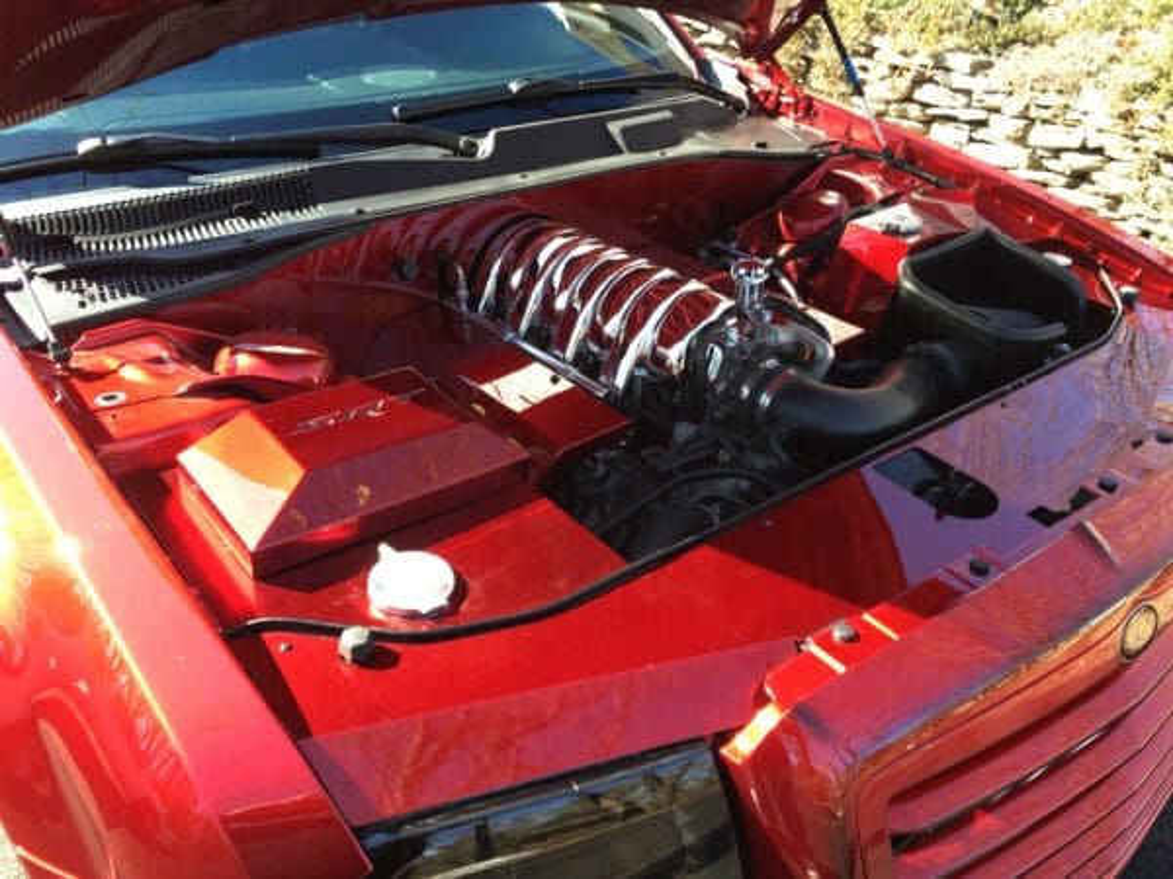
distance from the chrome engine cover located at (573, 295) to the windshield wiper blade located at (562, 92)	0.4 metres
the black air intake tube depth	1.8 metres
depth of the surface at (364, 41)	2.2 metres
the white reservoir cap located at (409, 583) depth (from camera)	1.6 metres
